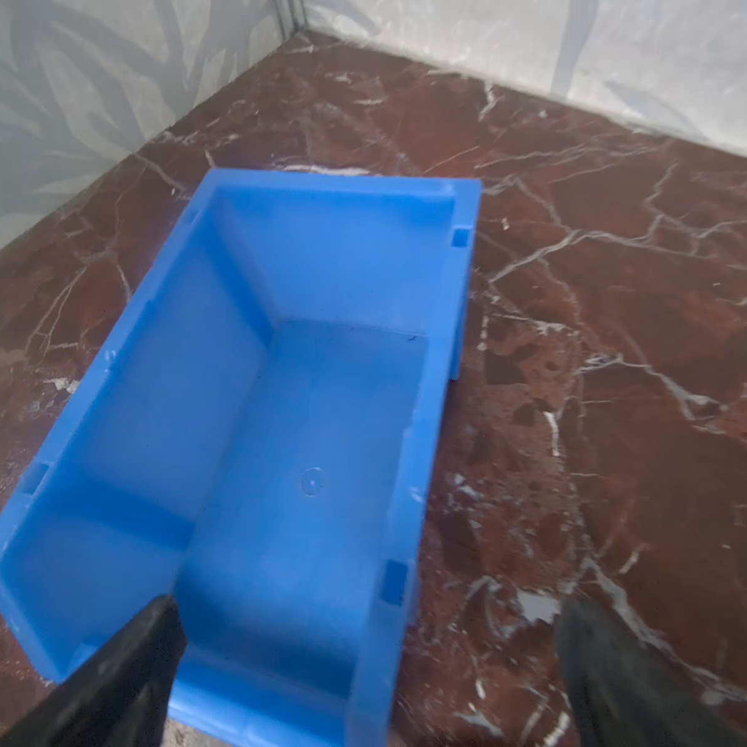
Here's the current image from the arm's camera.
> Looking at the image, is the bin seen at (300,421) situated on the gripper's left or right?
left
> The bin seen at (300,421) — how far ahead of the fingertips along the approach axis, in mm?
173
